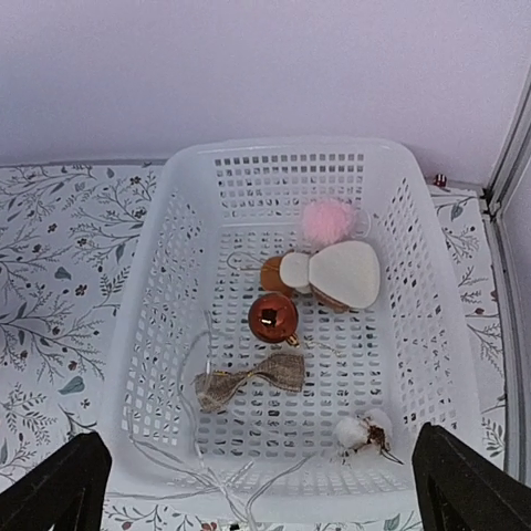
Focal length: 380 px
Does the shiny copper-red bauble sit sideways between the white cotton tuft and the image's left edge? Yes.
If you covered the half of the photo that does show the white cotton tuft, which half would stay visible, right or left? Left.
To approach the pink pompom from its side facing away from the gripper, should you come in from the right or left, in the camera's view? Right.
